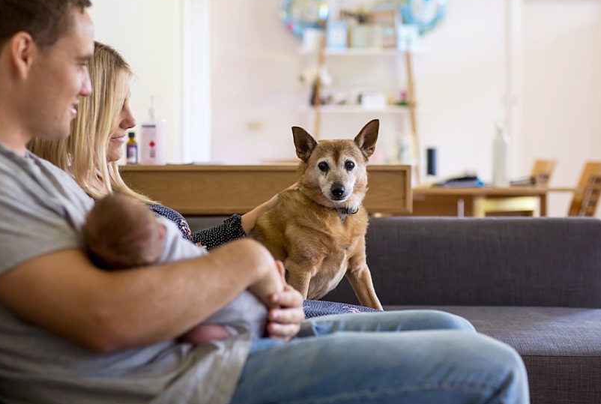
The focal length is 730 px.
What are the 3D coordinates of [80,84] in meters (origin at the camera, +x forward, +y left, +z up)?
(1.03, 0.31, 0.17)

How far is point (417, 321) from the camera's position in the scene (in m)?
1.24

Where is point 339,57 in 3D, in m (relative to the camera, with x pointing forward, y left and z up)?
(6.26, -0.33, 1.23)

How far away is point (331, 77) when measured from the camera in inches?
245

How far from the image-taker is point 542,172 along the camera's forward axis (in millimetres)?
5079

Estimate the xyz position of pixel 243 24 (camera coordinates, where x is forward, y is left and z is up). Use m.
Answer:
(6.28, 0.49, 1.52)

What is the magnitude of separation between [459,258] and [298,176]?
59 cm

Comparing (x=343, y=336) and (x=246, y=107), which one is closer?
(x=343, y=336)

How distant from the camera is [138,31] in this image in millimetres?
3723

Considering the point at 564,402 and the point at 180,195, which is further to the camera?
the point at 180,195

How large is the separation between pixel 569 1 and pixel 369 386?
5997mm

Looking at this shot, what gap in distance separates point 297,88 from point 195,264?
543 centimetres

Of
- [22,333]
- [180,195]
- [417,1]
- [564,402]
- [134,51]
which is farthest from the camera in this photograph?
[417,1]

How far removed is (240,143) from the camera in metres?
6.33

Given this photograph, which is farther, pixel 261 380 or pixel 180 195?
pixel 180 195

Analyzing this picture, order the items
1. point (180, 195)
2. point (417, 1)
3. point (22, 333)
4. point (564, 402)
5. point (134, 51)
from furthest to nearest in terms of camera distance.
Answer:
point (417, 1) > point (134, 51) > point (180, 195) > point (564, 402) > point (22, 333)

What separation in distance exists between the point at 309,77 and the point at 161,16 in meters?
2.00

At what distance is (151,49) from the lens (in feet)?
13.2

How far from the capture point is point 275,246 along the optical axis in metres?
1.99

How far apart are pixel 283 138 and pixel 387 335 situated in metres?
5.35

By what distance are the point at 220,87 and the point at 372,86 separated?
131cm

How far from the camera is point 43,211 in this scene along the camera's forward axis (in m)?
0.93

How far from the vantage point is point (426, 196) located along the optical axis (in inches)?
162
